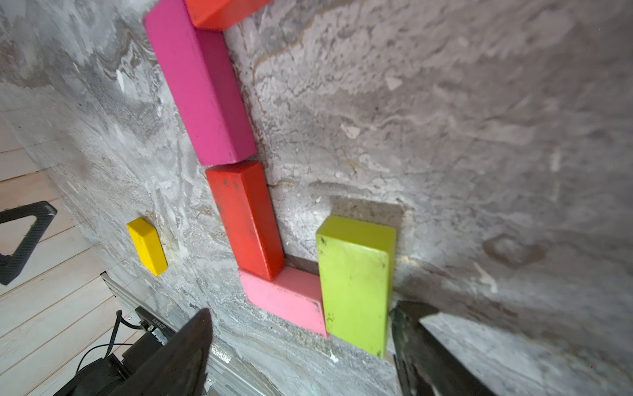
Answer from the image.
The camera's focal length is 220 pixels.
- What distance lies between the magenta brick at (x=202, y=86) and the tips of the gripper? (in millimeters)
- around 100 mm
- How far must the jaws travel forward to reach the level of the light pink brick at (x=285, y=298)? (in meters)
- around 0.025 m
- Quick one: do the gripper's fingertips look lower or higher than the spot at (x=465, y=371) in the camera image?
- higher
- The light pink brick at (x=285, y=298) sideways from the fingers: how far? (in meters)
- left by 0.012 m
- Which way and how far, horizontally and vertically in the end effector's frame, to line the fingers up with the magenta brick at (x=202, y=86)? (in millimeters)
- left by 41 mm, then up by 85 mm
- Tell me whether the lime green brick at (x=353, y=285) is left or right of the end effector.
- right
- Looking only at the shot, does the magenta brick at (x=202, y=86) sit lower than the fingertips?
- no
